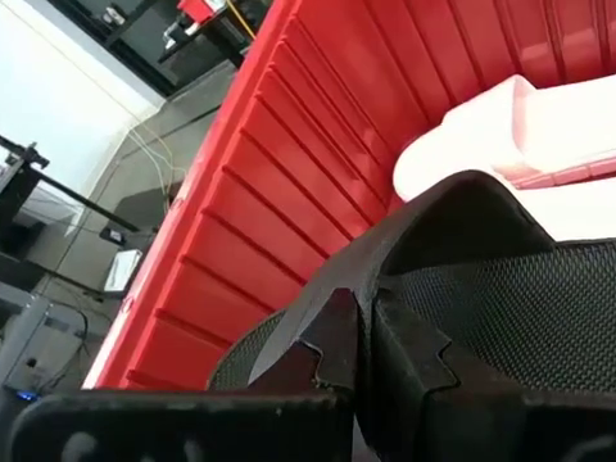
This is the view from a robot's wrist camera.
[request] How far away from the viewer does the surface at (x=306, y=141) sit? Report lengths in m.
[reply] That's 0.332 metres.
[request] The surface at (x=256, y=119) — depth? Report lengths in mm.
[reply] Depth: 289 millimetres.
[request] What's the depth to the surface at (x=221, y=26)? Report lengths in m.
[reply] About 2.228 metres from the camera.
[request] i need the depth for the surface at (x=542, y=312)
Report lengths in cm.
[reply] 13.3 centimetres.
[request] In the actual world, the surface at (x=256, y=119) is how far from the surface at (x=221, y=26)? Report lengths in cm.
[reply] They're about 222.8 centimetres apart.
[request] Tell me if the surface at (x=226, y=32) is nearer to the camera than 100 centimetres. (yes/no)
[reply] No
